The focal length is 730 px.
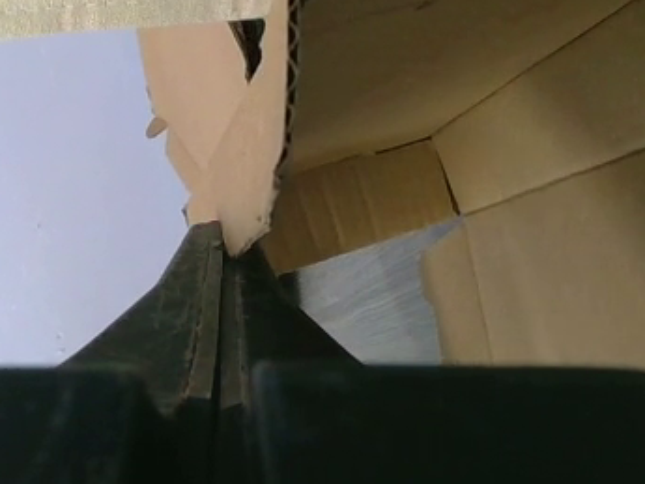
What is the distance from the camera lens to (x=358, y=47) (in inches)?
4.70

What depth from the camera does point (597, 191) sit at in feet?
0.542

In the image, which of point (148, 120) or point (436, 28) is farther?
point (148, 120)

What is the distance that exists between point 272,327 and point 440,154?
0.127 m

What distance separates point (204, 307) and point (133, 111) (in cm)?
72.3

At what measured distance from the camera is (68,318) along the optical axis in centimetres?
73.2

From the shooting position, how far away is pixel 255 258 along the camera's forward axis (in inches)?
5.01

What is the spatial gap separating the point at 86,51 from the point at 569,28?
730 millimetres

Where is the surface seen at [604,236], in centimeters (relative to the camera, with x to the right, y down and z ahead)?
(6.1, -0.2, 16.8)

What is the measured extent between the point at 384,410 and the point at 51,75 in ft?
2.680

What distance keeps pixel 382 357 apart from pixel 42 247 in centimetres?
50.9

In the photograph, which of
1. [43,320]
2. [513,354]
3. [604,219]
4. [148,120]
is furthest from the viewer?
[148,120]

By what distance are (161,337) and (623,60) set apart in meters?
0.107

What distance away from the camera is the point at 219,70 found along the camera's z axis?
0.434 meters

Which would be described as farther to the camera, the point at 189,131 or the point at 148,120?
the point at 148,120

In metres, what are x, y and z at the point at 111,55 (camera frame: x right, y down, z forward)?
(-0.238, -0.210, 0.790)

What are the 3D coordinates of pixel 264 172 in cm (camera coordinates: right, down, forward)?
(-0.8, -1.0, 10.3)

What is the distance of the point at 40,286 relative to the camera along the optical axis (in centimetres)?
73.0

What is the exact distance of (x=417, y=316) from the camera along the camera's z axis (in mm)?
288

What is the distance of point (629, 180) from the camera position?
156 mm

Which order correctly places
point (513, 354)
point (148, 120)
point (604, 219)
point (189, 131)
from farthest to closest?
point (148, 120), point (189, 131), point (513, 354), point (604, 219)

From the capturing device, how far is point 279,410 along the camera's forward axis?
36 millimetres

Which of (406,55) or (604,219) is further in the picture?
(604,219)
